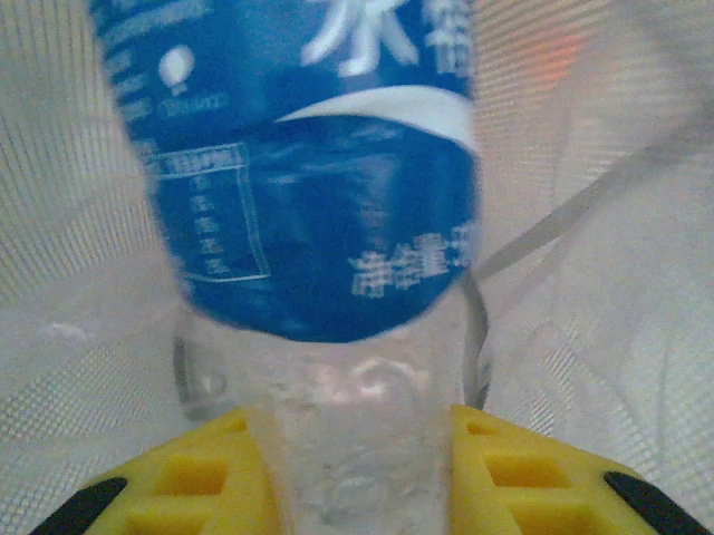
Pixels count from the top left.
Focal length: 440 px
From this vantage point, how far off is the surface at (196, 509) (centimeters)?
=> 5.6 centimeters.
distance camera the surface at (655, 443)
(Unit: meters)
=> 0.292 meters.
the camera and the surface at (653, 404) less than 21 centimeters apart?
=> No.
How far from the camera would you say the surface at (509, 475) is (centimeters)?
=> 6.6 centimeters.
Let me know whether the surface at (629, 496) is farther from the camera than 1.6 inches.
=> Yes.
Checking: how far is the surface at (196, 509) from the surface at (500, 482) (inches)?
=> 1.7 inches.
